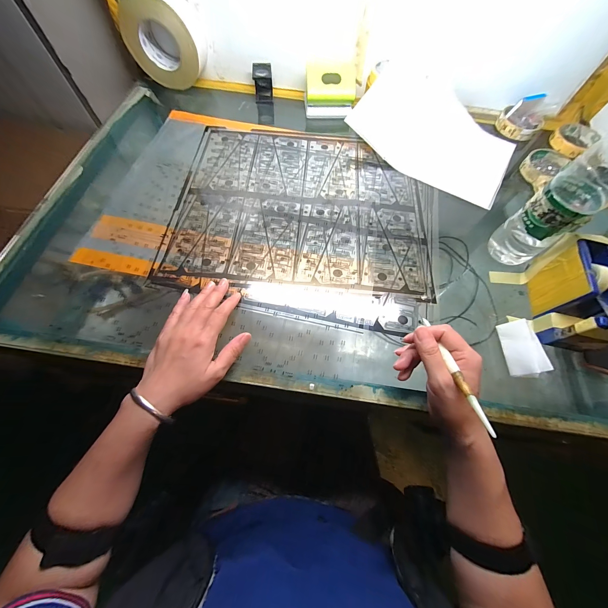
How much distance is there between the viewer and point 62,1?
22.93 inches

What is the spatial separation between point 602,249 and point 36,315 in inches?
33.90

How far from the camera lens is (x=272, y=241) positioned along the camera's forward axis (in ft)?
1.31

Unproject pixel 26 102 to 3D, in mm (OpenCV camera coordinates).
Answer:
(-836, -608, 769)

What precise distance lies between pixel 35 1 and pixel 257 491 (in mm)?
1121

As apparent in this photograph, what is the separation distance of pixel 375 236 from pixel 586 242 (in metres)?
0.26

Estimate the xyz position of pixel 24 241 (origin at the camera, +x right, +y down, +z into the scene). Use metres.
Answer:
(-0.428, -0.096, 0.391)

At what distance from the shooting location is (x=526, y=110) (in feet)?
1.73

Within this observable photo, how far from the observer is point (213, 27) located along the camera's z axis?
20.44 inches

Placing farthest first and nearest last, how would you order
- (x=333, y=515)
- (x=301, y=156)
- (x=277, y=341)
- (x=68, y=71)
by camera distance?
(x=68, y=71), (x=301, y=156), (x=333, y=515), (x=277, y=341)

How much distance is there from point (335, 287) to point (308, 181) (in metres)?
0.22

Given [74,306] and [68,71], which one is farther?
[68,71]

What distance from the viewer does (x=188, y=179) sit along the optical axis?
45.2 cm

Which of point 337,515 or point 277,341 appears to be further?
point 337,515

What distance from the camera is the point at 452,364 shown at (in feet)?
0.86

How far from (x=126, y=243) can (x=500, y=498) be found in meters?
0.56

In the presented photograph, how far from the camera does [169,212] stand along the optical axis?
0.42m

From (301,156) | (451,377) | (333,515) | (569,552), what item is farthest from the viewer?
(569,552)

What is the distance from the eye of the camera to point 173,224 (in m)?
0.41

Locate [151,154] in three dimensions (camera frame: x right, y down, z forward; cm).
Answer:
(-28.8, -28.2, 48.2)

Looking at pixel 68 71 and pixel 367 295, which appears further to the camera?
pixel 68 71

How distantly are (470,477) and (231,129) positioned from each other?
67.2 centimetres

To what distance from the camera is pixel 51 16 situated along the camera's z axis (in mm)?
594
